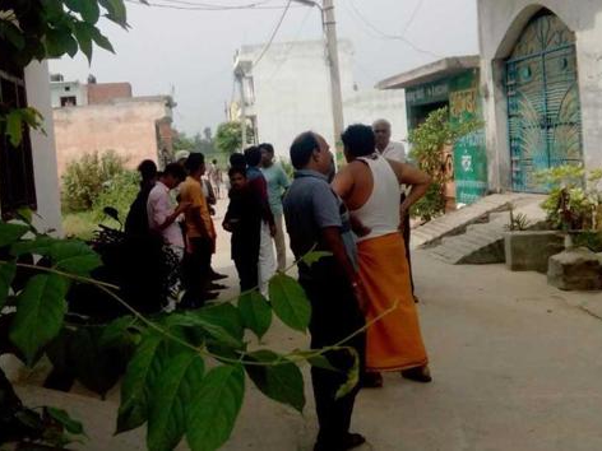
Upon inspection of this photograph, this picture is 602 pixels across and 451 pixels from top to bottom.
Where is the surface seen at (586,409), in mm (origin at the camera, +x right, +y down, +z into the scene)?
(1499, 969, 4199)

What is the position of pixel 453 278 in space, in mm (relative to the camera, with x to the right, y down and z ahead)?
(1717, 596, 9024)

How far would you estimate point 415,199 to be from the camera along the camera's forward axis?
5163 mm

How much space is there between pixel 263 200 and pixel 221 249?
7904mm

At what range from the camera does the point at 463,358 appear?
17.7ft

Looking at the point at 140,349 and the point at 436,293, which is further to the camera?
the point at 436,293

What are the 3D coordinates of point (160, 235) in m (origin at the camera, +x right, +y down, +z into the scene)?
(-1.01, 0.07, 5.79)

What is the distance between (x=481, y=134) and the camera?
14526mm

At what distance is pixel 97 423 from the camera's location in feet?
13.1

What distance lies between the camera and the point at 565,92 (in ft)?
37.6

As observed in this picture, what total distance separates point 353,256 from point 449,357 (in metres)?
1.76

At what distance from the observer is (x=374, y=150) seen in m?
4.63

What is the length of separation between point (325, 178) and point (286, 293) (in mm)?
2642

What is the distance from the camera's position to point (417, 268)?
10.1 m

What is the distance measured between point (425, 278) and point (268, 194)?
2187mm

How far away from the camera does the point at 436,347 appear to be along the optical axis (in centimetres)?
578

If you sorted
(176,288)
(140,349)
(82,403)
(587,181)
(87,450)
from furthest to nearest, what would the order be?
(587,181)
(176,288)
(82,403)
(87,450)
(140,349)

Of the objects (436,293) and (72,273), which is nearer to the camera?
(72,273)

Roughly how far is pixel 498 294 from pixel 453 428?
3964 mm

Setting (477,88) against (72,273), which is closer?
(72,273)

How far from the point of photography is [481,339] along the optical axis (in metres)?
5.94

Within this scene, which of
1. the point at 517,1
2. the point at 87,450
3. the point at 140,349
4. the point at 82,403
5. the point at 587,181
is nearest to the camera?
the point at 140,349

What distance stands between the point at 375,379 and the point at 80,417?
5.57 feet
